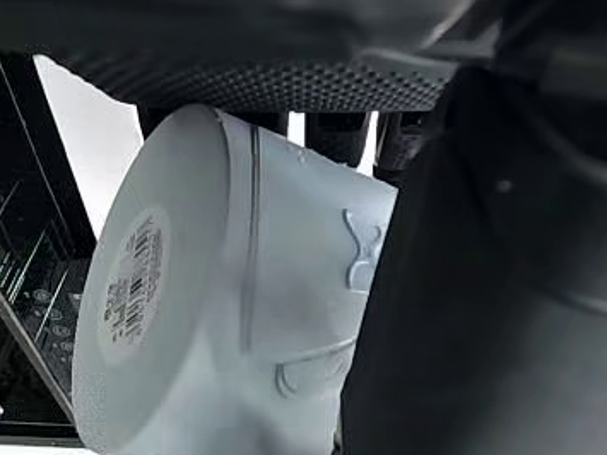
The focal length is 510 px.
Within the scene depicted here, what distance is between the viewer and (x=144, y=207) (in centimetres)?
10.1

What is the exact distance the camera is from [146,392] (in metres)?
0.08

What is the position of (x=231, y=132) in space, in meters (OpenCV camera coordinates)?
(-0.012, -0.016, 0.088)

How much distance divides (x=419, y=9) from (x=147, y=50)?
2.8cm

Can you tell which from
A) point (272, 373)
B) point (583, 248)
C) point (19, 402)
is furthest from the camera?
point (19, 402)

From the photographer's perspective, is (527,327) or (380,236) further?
(380,236)

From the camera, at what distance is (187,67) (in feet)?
0.27

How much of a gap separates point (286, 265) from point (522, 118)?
0.05 m

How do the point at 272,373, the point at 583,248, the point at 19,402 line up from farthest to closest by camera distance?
the point at 19,402 → the point at 272,373 → the point at 583,248

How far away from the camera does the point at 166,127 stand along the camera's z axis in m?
0.10

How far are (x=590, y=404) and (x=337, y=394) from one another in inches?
1.93

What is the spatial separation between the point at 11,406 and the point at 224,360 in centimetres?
64.9

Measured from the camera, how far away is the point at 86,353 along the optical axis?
107mm

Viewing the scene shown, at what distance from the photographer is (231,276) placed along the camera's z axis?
0.08 m

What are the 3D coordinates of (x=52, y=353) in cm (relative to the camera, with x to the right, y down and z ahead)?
(-24.8, 12.4, 49.4)

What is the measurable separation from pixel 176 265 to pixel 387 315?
4.4 cm

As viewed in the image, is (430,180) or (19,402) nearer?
(430,180)

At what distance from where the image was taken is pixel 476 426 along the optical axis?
0.05 m

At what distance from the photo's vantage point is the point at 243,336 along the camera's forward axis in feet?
0.27

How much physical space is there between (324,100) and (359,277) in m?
0.03

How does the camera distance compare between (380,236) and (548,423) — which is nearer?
(548,423)

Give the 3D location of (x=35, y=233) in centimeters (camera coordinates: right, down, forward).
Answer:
(-20.4, 0.5, 38.6)

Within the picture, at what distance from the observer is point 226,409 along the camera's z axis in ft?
0.27
